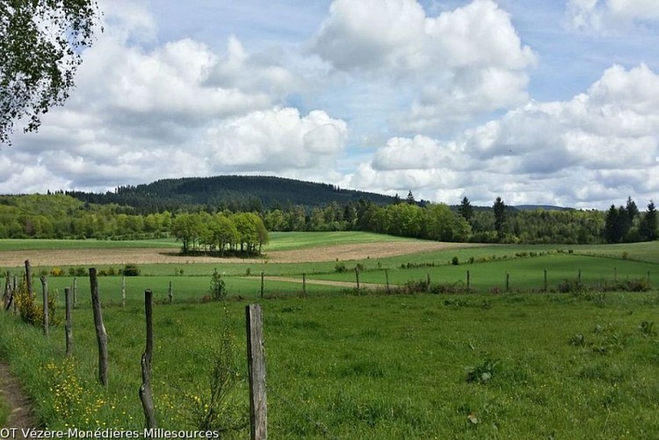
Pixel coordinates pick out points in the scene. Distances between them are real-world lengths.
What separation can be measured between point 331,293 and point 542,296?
53.5 ft

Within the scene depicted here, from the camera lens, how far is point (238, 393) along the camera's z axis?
11.4 m

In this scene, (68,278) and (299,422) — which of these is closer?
(299,422)

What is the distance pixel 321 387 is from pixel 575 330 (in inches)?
520

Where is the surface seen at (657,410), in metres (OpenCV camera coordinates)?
(6.45, 3.74, 10.24)

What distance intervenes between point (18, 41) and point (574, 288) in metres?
40.6

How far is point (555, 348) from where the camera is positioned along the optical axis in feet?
56.3

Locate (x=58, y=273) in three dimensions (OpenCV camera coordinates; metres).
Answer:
(-34.48, 6.76, 66.25)

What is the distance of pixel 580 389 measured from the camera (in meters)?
11.9

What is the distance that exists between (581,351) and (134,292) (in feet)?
135

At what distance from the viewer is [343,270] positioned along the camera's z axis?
76125mm

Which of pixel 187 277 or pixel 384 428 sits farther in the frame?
pixel 187 277

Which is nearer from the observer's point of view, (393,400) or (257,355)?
(257,355)

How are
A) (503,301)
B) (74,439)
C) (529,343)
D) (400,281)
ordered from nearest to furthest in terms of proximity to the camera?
1. (74,439)
2. (529,343)
3. (503,301)
4. (400,281)

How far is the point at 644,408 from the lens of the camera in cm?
1040

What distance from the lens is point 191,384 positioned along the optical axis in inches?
504

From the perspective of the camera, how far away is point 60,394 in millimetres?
9102

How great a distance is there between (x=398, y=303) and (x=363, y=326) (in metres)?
10.4

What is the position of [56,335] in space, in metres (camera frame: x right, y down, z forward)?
(-9.34, 3.95, 17.83)

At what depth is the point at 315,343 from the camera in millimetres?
19281

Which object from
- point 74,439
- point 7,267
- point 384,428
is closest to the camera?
point 74,439

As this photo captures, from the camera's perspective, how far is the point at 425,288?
1682 inches

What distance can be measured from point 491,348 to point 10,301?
20324mm
